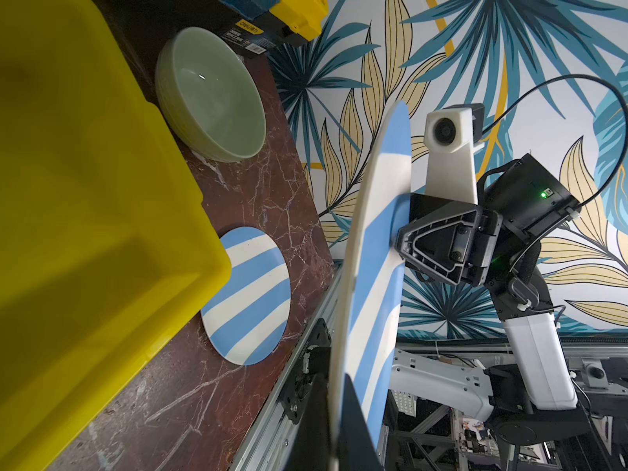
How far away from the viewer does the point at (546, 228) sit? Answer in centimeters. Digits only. 25.9
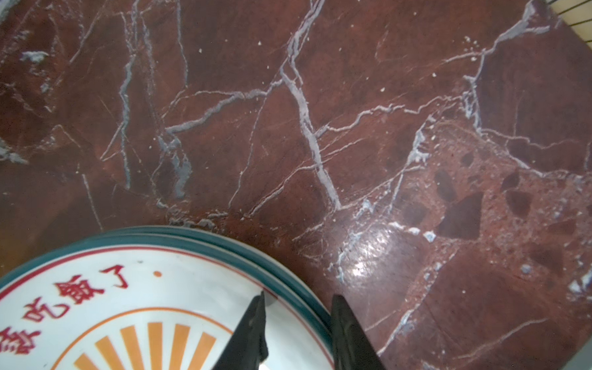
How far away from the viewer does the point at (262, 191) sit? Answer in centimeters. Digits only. 13.1
